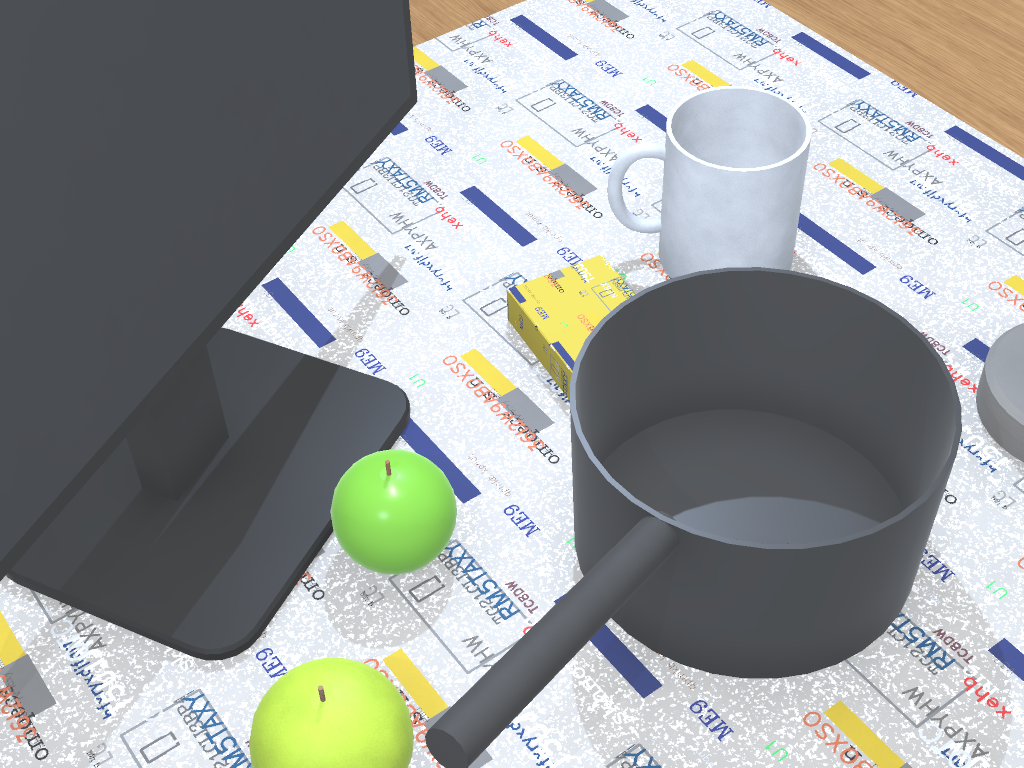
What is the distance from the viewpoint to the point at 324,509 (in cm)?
83.7

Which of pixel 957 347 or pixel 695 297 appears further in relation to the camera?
pixel 957 347

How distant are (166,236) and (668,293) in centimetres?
27.6

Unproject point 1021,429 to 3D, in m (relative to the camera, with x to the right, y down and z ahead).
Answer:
(0.297, 0.027, 0.843)

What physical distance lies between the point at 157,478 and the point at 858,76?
64.2 cm

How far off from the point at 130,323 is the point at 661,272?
39.4cm

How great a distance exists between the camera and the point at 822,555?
684 mm

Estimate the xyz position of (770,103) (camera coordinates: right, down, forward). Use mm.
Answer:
(170, -184, 951)

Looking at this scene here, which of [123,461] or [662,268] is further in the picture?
[662,268]

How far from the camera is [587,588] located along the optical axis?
651 millimetres

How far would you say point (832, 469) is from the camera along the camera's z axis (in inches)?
33.69

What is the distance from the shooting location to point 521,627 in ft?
2.59

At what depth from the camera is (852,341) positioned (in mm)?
820

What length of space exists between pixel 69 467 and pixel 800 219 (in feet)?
1.79

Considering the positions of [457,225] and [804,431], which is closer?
[804,431]

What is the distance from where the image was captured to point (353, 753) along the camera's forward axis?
2.185ft

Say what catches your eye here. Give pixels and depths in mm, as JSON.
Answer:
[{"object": "mug", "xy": [721, 197], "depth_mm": 908}, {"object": "pot", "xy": [743, 457], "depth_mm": 864}]

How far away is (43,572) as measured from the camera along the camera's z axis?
2.659 feet
